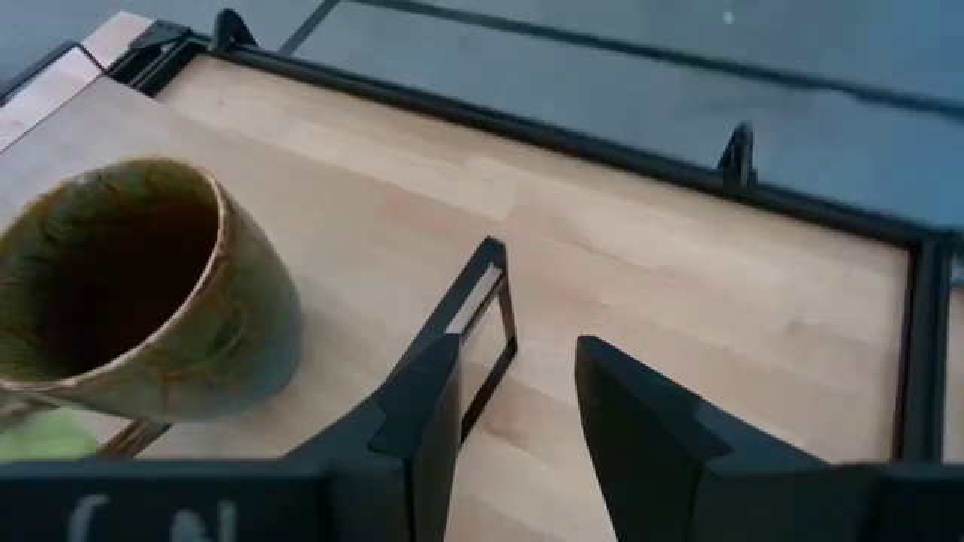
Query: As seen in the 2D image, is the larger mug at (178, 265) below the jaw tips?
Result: No.
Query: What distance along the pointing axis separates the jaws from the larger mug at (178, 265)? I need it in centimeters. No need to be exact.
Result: 12 cm.
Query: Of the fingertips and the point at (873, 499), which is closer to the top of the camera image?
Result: The fingertips.
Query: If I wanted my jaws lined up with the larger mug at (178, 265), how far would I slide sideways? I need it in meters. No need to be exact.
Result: 0.16 m left.
